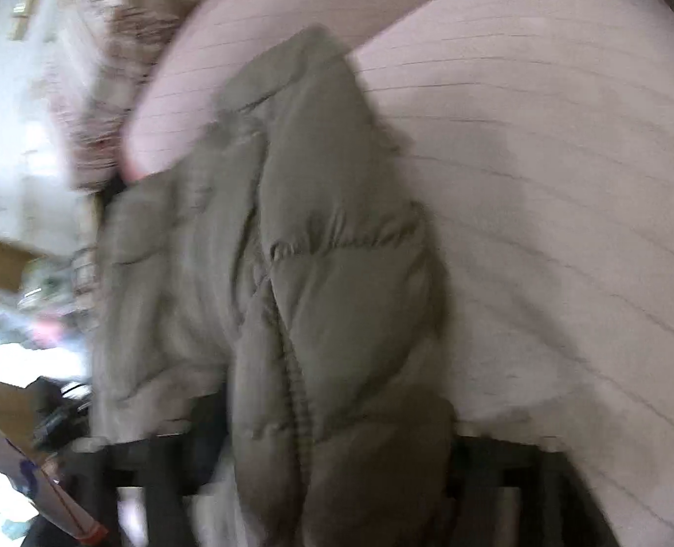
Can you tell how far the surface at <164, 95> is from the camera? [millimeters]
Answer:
387 millimeters
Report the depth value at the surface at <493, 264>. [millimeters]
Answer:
129 millimeters
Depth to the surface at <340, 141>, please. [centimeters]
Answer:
9.9 centimeters
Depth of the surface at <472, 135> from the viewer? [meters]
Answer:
0.158 meters
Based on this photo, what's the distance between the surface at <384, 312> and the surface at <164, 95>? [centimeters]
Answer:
53.8 centimeters
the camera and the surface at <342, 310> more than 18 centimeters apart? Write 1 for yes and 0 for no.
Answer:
0
